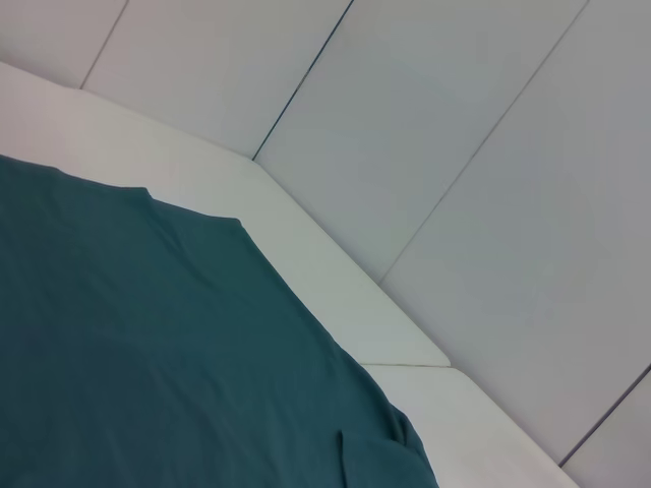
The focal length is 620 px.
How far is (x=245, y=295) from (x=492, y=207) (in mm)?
460

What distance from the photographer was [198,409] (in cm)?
46.3

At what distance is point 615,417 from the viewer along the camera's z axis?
0.818m

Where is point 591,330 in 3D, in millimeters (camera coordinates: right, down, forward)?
(371, 113, 851)

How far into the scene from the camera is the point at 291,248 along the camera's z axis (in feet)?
3.064

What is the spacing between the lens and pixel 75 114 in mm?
853

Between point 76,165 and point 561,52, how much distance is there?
0.701m

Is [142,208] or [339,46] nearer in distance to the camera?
[142,208]

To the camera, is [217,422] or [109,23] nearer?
[217,422]

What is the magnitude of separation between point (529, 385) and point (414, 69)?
21.88 inches

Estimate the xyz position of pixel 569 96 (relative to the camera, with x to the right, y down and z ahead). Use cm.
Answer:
(36.6, -22.3, 91.5)

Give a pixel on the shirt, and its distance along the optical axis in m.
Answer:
[154, 347], 0.496 m

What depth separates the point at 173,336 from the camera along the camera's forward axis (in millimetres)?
528

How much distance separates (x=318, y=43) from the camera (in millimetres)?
1193

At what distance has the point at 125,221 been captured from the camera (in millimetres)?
660

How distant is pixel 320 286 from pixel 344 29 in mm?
562

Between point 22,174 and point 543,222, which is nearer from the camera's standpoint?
point 22,174

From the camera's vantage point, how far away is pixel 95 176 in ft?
2.361
